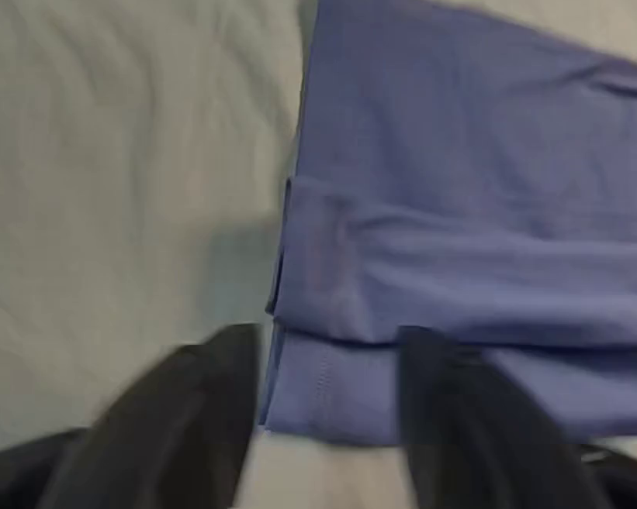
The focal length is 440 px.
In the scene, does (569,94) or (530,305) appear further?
(569,94)

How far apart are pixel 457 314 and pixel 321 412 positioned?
0.238 ft

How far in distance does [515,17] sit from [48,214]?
13.73 inches

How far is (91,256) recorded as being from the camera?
18.6cm

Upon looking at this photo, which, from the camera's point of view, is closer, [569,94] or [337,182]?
[337,182]

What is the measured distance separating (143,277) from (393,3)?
24.2 cm

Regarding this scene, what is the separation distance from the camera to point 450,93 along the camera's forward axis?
0.246 meters

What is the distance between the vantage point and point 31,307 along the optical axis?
174 millimetres

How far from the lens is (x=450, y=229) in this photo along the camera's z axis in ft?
0.694

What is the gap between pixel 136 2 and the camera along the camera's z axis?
23.9cm

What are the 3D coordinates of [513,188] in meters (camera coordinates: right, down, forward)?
(0.109, -0.033, 0.229)

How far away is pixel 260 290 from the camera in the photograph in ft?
0.634

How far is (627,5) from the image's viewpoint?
337 millimetres

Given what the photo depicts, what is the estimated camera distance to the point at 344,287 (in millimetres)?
193

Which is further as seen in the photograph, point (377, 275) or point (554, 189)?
point (554, 189)

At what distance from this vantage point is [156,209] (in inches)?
7.80

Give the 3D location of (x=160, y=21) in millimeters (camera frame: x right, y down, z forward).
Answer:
(-102, -141, 236)

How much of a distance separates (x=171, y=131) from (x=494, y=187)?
0.176 meters

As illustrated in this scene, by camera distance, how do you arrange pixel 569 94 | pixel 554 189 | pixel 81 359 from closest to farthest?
1. pixel 81 359
2. pixel 554 189
3. pixel 569 94

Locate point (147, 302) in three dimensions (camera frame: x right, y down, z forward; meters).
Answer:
(-0.074, 0.023, 0.185)

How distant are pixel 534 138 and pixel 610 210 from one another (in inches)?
2.68

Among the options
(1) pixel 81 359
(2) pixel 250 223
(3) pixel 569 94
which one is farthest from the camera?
(3) pixel 569 94

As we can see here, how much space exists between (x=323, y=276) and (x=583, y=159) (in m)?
0.188
